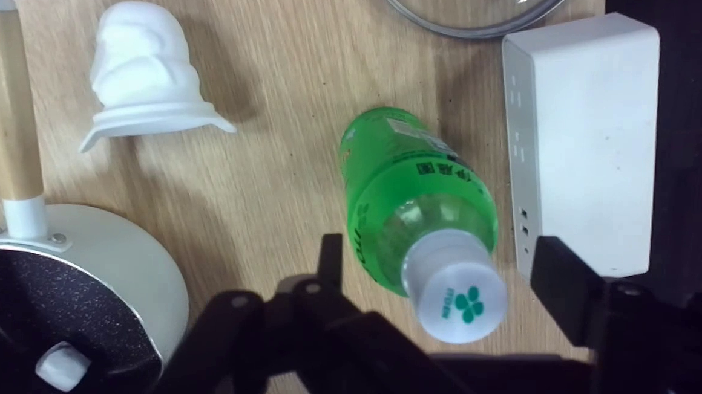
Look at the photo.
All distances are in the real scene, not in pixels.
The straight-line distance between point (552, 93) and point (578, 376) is 22.2 centimeters.
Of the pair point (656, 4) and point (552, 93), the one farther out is point (656, 4).
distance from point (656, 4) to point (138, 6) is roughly 116.0 centimeters
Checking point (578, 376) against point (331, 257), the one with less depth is point (578, 376).
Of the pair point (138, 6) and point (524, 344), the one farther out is point (524, 344).
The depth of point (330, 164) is 34.9 centimeters.
